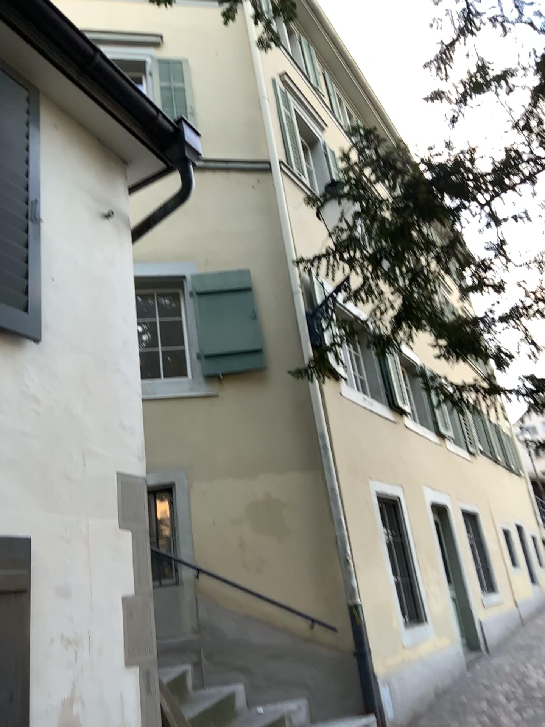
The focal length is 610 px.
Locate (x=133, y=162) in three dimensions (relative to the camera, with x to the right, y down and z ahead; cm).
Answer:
(-98, -140, 427)

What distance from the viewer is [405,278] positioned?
3.10 m

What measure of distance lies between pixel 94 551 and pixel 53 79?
2.70 metres

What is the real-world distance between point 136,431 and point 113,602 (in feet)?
3.01

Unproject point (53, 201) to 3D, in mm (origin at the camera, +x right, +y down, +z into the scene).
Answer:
(-1252, -911, 3463)

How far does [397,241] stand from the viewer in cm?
309

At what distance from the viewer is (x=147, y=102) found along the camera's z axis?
4035 mm

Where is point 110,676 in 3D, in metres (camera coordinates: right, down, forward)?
(-0.74, 1.44, 2.78)

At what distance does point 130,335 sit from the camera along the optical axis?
3.70 meters

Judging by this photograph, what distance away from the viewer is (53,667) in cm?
252

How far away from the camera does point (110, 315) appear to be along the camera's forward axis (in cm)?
362

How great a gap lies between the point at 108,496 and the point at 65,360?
0.74m

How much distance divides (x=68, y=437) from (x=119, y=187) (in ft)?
6.39

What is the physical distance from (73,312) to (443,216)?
2.04 m

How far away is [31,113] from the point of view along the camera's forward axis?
3.42 m

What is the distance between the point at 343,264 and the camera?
119 inches

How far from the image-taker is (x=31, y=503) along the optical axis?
8.81 ft
